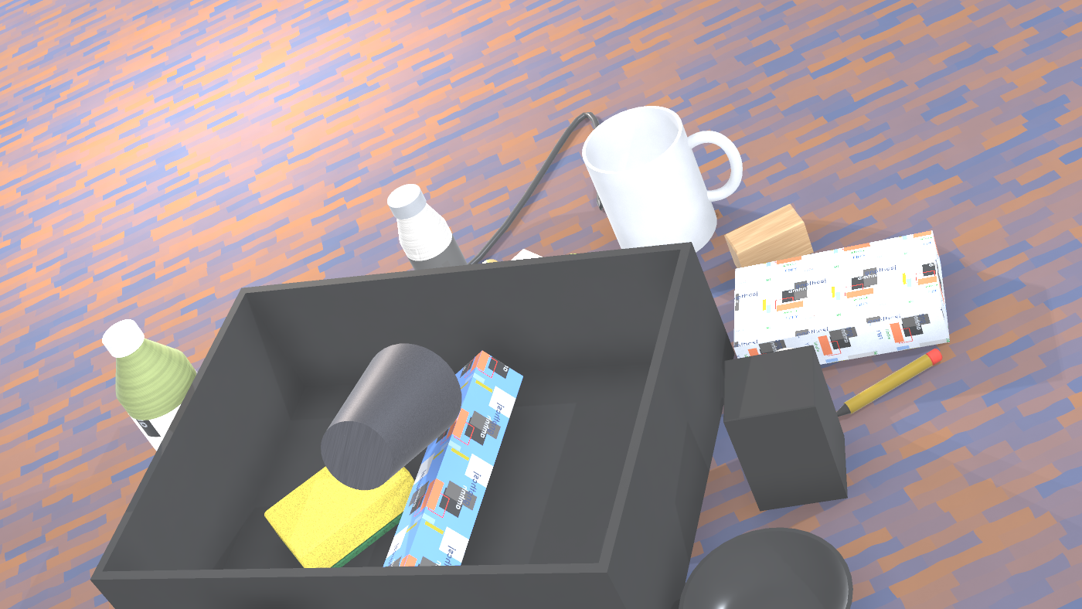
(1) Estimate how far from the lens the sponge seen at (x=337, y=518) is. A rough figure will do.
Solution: about 123 cm
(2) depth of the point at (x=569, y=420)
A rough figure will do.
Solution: about 127 cm
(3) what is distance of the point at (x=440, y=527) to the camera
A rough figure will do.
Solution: about 117 cm
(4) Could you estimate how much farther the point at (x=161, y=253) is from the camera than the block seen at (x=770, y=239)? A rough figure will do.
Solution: about 37 cm
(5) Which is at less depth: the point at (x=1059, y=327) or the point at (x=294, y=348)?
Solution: the point at (x=1059, y=327)
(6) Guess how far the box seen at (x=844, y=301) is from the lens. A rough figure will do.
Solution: about 121 cm
